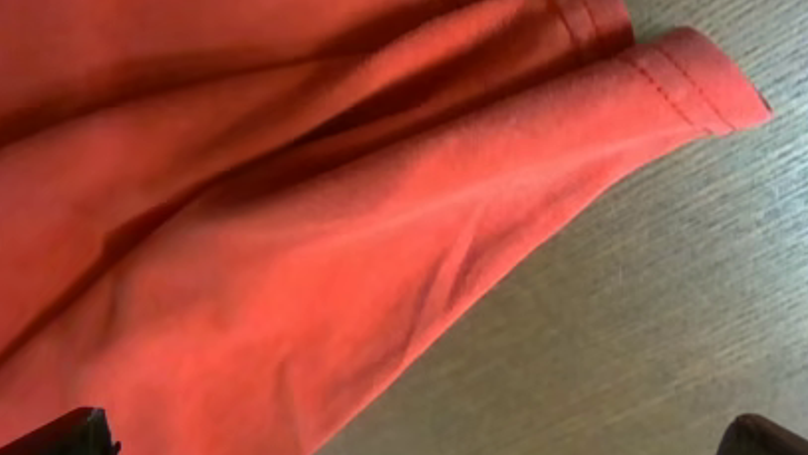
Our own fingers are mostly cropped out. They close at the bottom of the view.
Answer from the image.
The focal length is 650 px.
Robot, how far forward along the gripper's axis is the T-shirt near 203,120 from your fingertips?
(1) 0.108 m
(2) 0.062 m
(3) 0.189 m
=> 1
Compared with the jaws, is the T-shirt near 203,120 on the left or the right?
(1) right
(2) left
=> 2
